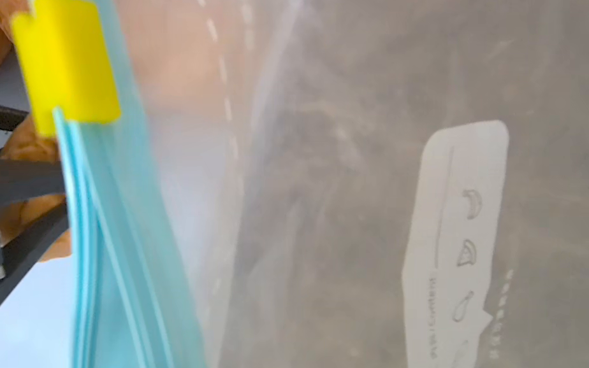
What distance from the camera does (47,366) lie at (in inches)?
8.56

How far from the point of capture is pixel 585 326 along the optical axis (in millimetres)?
219

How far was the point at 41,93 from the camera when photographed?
0.206 ft

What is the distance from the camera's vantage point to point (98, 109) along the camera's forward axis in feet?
0.206

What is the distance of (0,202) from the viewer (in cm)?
13.0

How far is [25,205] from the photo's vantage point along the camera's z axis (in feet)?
0.496

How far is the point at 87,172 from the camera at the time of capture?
0.062 metres

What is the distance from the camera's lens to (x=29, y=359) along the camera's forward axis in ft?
0.717

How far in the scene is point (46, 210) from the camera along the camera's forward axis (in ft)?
0.523
